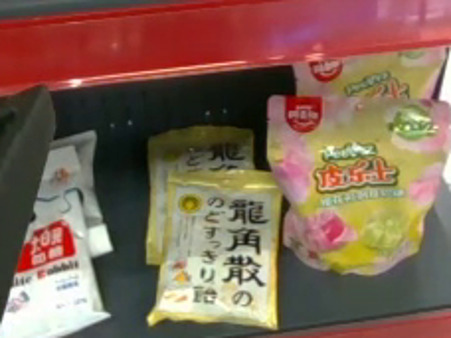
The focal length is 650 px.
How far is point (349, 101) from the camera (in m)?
0.620
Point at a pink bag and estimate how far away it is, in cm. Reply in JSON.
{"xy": [360, 178], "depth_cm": 63.4}
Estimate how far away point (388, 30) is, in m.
0.358
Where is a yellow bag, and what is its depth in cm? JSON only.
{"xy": [220, 240], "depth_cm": 71.1}
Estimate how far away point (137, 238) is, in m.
0.740
